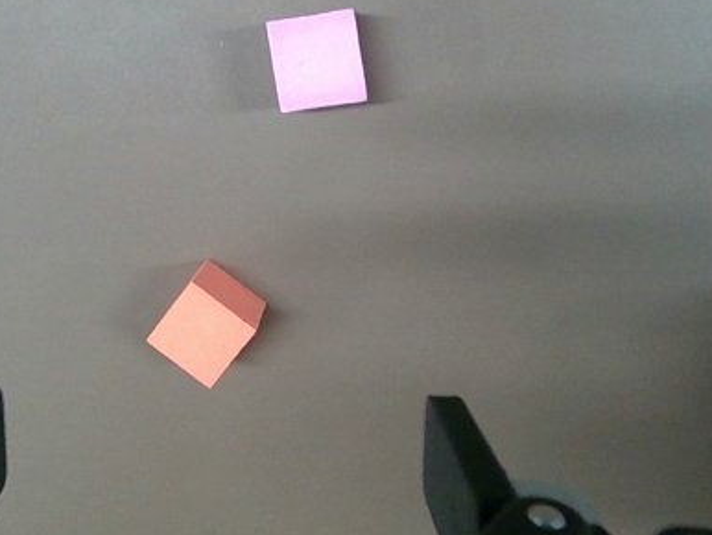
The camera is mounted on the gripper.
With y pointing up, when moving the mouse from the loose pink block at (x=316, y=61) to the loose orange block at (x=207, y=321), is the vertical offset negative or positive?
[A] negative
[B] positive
[A]
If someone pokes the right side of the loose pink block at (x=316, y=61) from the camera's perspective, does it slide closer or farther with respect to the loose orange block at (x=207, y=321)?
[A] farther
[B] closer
[B]
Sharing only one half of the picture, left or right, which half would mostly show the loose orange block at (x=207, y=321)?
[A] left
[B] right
[A]
